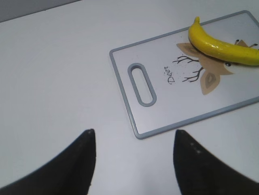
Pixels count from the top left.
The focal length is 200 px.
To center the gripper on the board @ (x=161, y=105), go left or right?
right
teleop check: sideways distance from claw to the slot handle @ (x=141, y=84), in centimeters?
right 2.0 centimeters
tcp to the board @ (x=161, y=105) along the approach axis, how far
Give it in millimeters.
262 millimeters
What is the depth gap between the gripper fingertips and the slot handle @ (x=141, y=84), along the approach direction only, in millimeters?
305 millimeters
